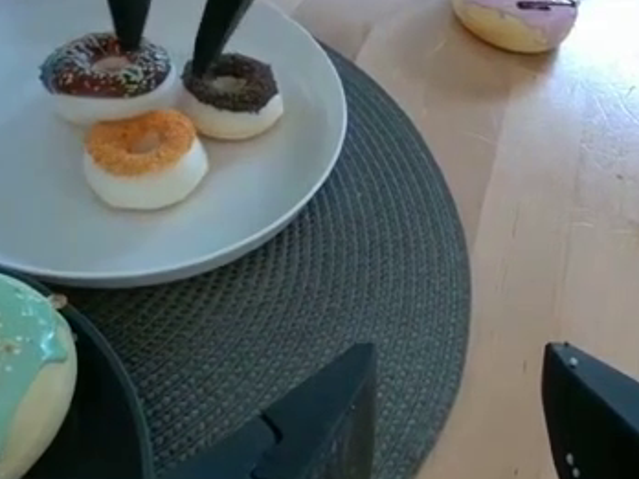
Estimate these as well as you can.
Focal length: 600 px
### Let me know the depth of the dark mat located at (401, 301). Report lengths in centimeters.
Roughly 25.5 cm from the viewpoint.

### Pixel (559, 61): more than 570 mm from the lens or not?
Nope

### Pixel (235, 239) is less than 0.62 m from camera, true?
Yep

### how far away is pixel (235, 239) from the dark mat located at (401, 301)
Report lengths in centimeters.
Around 7.5 cm, point to point.

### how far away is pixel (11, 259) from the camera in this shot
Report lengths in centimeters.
Looks like 24.4 cm.

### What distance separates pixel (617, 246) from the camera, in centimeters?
28.6 cm.

